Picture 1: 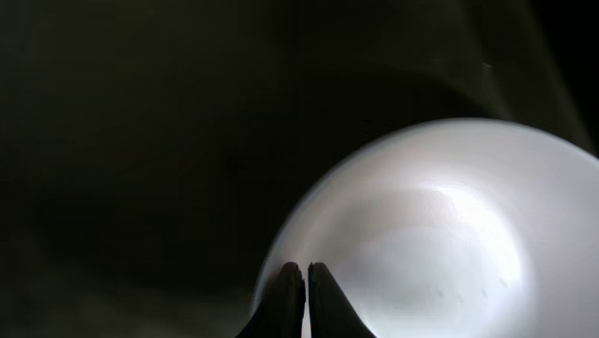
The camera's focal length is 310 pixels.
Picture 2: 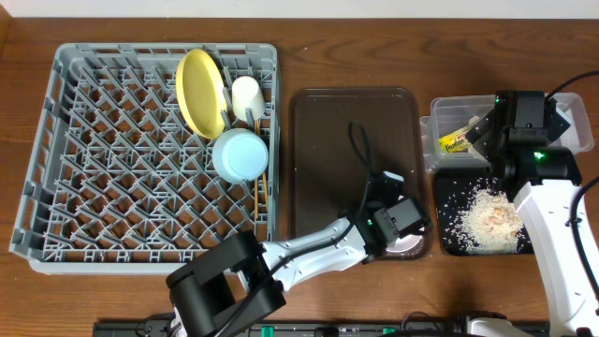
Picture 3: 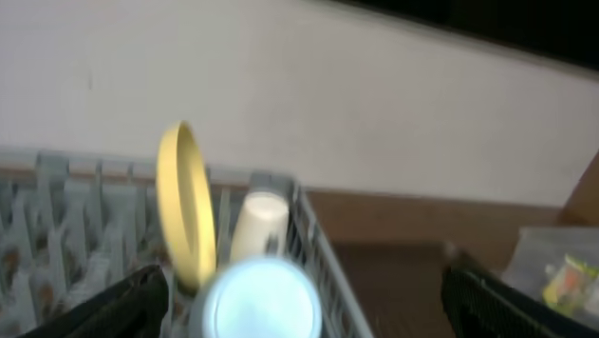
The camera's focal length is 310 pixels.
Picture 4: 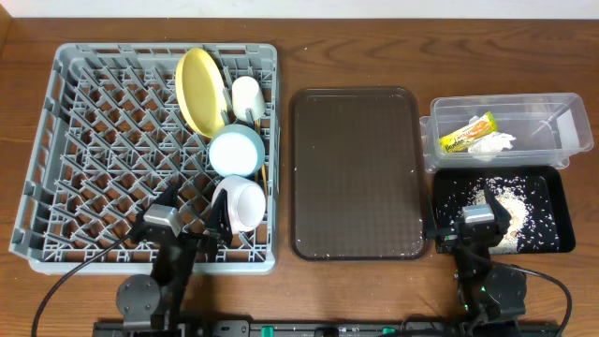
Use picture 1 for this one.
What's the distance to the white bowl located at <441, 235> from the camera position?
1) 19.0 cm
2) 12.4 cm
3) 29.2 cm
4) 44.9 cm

2

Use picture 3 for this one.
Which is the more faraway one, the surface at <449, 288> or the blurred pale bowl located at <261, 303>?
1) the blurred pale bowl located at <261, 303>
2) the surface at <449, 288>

1

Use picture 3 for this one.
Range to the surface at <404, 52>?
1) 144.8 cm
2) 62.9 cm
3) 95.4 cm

2

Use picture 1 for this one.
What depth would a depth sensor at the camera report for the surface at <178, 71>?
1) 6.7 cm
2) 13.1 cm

2

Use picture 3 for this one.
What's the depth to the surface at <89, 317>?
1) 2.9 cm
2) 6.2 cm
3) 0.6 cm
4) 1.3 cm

2

